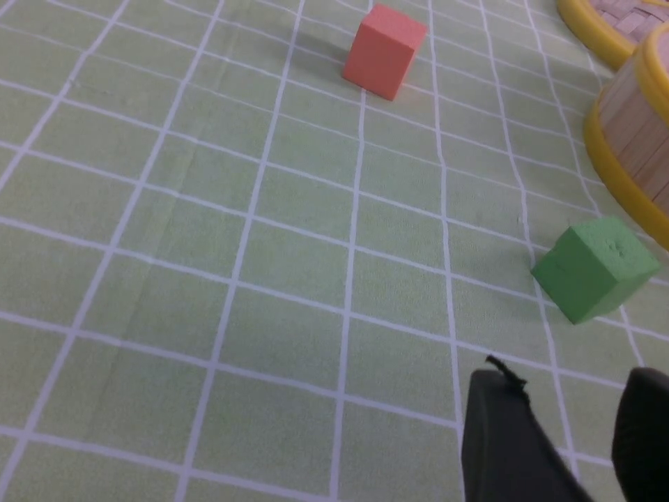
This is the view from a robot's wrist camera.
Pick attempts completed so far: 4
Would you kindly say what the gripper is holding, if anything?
Nothing
Give me the direct distance from the green cube at (596,268) to point (635,239). In metres, please. Reply in plain English.
Measured in 3D, the distance from the green cube at (596,268) to point (635,239) is 0.03 meters.
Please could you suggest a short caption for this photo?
Red and green blocks on a gridded surface
What is the distance between the camera and point (58,166)? In metres, please. Reply in plain English.
Looking through the camera, point (58,166) is about 0.26 meters away.
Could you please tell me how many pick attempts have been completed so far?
So far, 4 pick attempts have been completed.
need distance point (375,226) to point (598,176)
In metres, please. Reply in plain English.
The distance of point (375,226) from point (598,176) is about 0.18 meters.
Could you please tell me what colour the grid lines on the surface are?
Light purple
